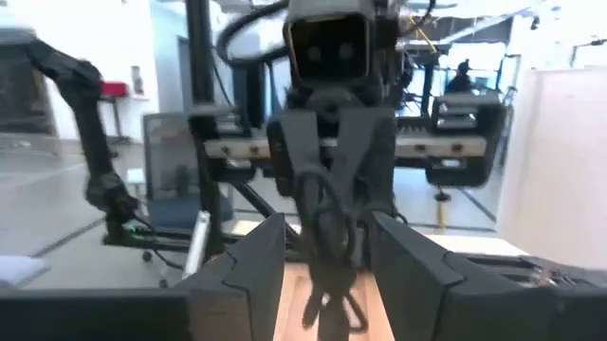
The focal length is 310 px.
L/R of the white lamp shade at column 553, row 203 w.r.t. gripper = Right
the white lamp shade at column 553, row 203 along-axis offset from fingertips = 25.5 cm
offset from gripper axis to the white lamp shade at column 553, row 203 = Right by 31.1 cm, then down by 11.8 cm
